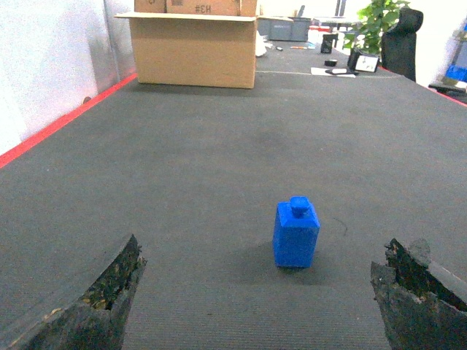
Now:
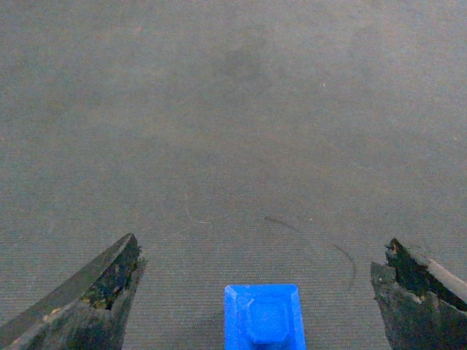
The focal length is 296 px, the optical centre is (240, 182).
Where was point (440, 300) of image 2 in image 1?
on the gripper
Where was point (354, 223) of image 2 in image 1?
[345, 209]
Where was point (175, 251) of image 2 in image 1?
[240, 217]
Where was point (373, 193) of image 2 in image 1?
[356, 197]
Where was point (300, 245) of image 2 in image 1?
hidden
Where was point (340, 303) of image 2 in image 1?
[338, 240]
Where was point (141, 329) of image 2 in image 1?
[226, 245]
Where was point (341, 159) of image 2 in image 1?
[335, 182]
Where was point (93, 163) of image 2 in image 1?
[185, 179]
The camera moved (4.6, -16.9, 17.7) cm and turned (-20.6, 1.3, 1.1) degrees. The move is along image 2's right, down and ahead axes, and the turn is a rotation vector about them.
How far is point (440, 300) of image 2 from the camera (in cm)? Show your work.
Same point in image 1: it moves with the camera, so can't triangulate
Depth ≈ 7.4 cm
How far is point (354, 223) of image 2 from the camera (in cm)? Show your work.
Same point in image 1: (345, 209)
Lens distortion: small
Without the rotation = (345, 209) rotated by (20.6, -1.3, -1.1) degrees = (340, 99)
Disparity in y = 99 - 223 = -124 px
Pixels from centre = 99 - 182 = -83 px
Depth = (focal length × move down - pixels from centre × move ahead) / disparity = (296 × (-16.9) - (-83) × 17.7) / (-124) = (-5002.4 - (-1469.1)) / (-124) = -3533.3 / (-124) = 28.5 cm
